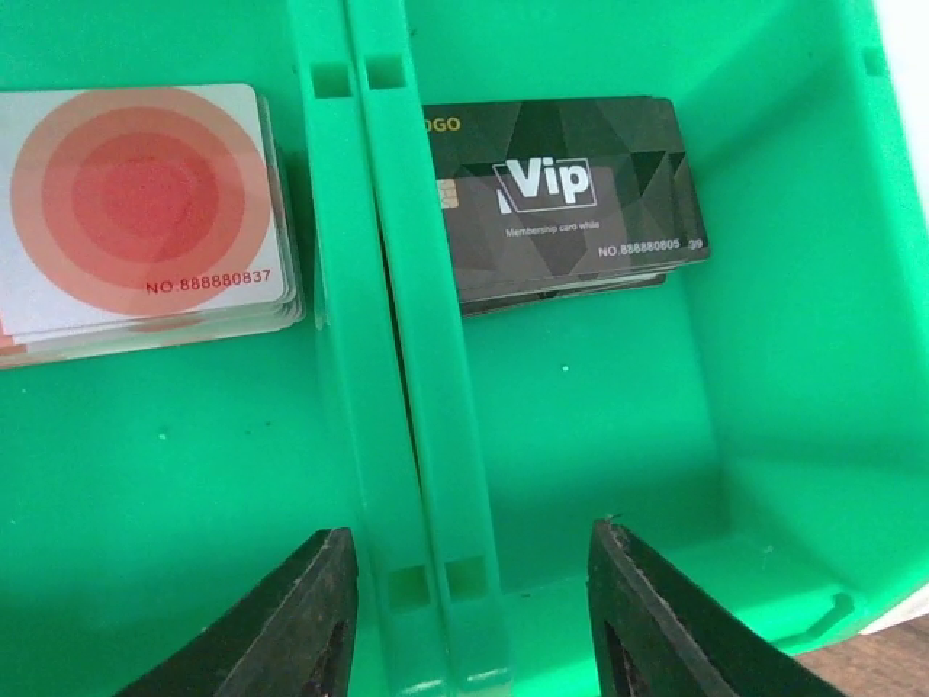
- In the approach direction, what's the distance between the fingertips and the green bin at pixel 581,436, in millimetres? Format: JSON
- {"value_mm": 82}
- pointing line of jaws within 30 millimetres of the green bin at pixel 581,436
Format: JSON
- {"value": false}
